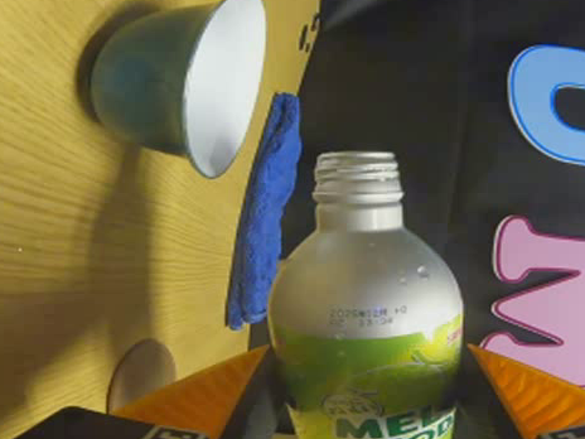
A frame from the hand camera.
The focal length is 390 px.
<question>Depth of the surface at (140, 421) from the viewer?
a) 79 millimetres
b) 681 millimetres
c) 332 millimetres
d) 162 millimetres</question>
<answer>a)</answer>
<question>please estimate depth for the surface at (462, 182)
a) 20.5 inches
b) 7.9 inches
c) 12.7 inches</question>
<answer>a)</answer>
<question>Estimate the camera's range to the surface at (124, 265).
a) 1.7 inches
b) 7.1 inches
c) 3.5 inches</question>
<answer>b)</answer>
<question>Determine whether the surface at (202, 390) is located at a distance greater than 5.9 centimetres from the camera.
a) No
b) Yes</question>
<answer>b)</answer>
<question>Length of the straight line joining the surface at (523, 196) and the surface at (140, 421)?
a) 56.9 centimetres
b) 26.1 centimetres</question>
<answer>a)</answer>
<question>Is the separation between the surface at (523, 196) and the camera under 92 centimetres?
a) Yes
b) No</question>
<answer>a)</answer>
